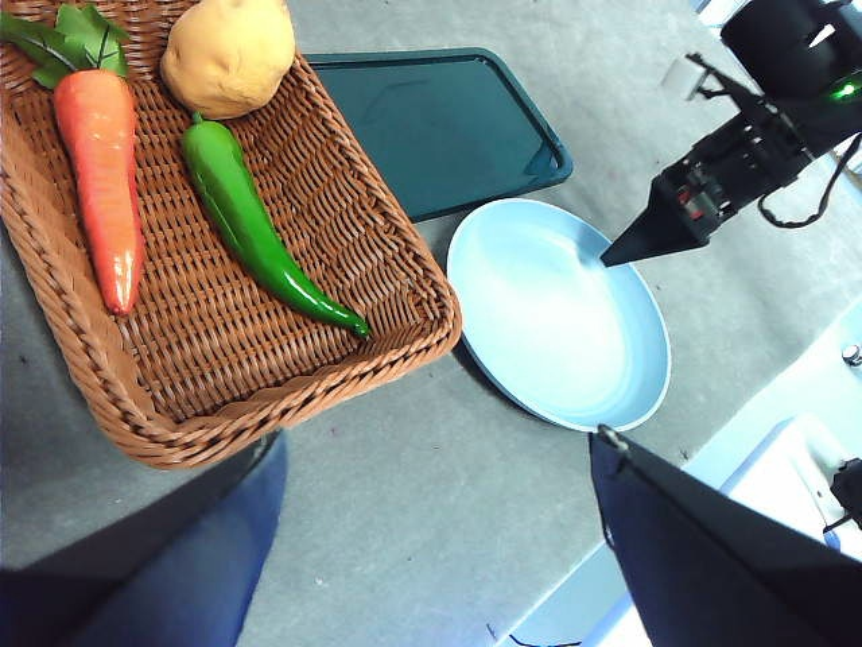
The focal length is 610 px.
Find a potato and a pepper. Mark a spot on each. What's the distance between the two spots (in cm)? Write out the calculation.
Potato: pixel (229, 55), depth ≈ 35.5 cm
Pepper: pixel (251, 227), depth ≈ 34.9 cm
Difference across the image ≈ 10.1 cm
Depth difference = 35.5 − 34.9 = 0.6 cm
Straight-line distance = √(difference across the image² + depth difference²) = √(10.1² + 0.6²) = 10.1 cm
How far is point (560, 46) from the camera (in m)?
0.696
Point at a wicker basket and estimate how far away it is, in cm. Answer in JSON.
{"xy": [404, 289], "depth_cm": 36.6}
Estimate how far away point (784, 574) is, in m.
0.073
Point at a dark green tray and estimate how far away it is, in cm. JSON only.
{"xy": [445, 120], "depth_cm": 53.0}
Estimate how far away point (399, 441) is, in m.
0.368
